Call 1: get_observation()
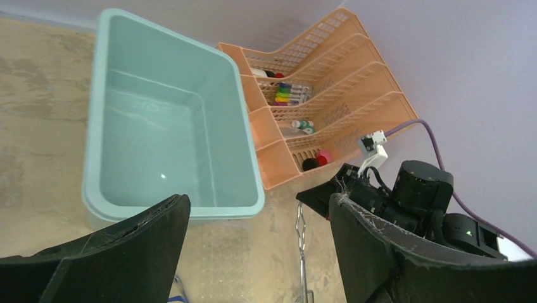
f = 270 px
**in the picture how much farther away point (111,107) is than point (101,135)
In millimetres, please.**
Approximately 171 mm.

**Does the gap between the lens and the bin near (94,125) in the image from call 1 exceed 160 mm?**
yep

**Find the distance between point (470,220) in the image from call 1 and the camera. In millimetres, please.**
It's 380 mm away.

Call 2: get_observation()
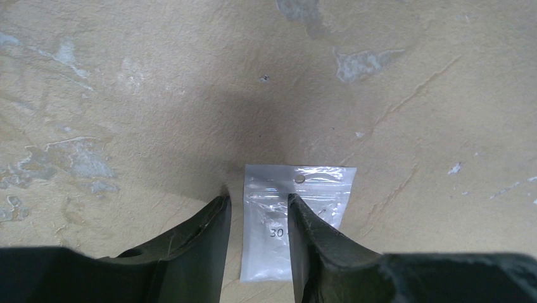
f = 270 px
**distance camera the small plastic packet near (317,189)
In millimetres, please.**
The camera is 150 mm from the small plastic packet near (317,189).

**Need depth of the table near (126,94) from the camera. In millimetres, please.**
I'd say 116 mm.

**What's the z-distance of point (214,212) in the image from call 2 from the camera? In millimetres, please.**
109 mm.

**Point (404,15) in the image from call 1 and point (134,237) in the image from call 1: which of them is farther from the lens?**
That's point (404,15) in the image from call 1.

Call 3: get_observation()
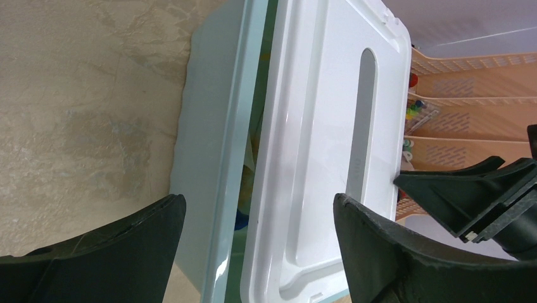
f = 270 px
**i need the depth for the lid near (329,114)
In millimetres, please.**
Roughly 210 mm from the viewpoint.

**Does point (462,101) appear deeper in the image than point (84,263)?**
yep

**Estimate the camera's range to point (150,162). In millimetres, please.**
I'd estimate 279 mm.

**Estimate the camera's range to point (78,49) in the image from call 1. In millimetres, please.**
I'd say 459 mm.

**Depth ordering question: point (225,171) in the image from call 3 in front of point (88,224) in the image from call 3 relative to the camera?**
yep

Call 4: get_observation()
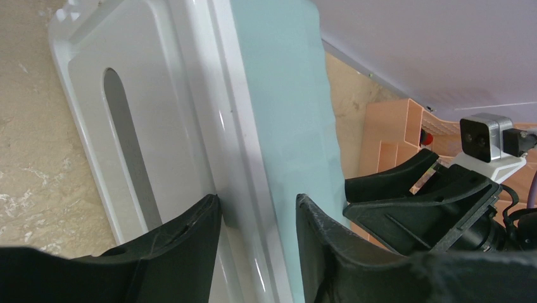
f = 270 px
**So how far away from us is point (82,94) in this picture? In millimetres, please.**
I'd estimate 226 mm.

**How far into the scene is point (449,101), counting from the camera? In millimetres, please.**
It's about 701 mm away.

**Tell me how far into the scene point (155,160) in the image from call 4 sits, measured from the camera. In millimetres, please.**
About 169 mm.

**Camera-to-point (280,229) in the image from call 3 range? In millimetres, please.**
I'd estimate 193 mm.

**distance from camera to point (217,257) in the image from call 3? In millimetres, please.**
It's about 174 mm away.

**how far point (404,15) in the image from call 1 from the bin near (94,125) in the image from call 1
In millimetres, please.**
It's about 719 mm.

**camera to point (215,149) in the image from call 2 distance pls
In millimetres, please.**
133 mm or so.

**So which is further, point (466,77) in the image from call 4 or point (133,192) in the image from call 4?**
It's point (466,77) in the image from call 4.

